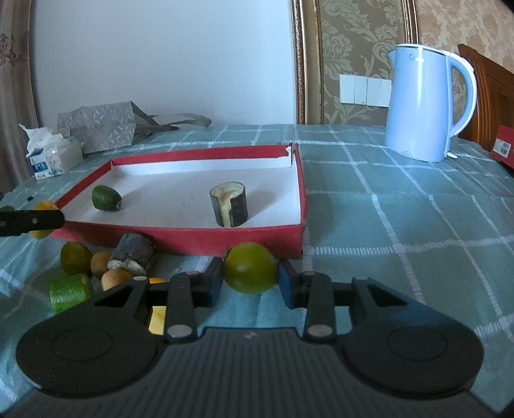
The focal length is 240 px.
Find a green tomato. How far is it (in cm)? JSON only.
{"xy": [250, 270], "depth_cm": 12.6}
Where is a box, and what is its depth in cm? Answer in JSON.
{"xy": [56, 159], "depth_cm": 43.2}
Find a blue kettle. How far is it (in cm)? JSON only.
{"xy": [420, 128], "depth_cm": 36.2}
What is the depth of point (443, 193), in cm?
26.8
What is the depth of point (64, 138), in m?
0.45
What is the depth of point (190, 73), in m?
0.73
